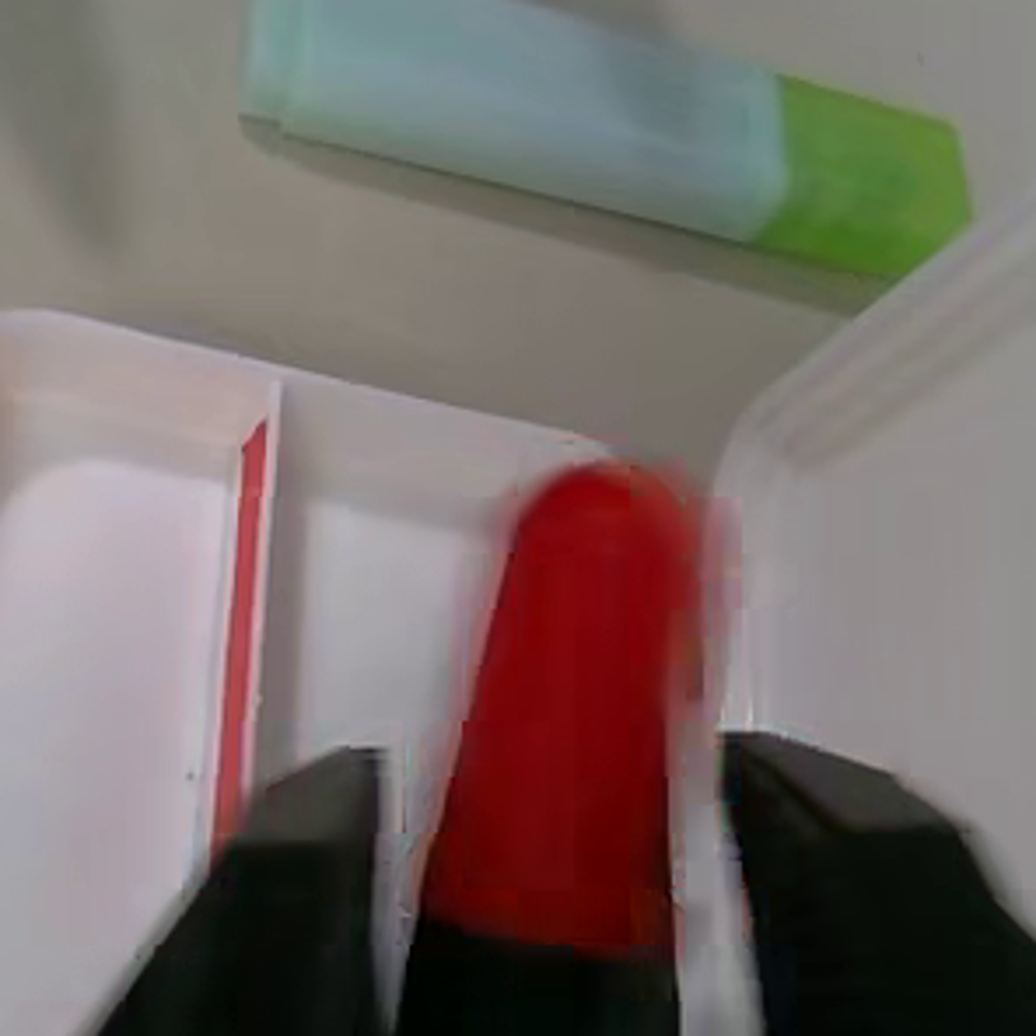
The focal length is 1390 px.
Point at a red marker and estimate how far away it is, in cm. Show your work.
Location: (547, 736)
Opposite edges: (409, 970), (636, 1012)
Span in the image = sqrt((636 - 409)^2 + (1012 - 970)^2) = 231 px
Real span: about 2.2 cm
Distance from the camera = focal length * real span / span in the image = 1390 * 2.2 / 231 = 13.2 cm
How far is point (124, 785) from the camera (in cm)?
14.2
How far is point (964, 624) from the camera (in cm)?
12.4
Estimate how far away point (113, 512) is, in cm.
15.1
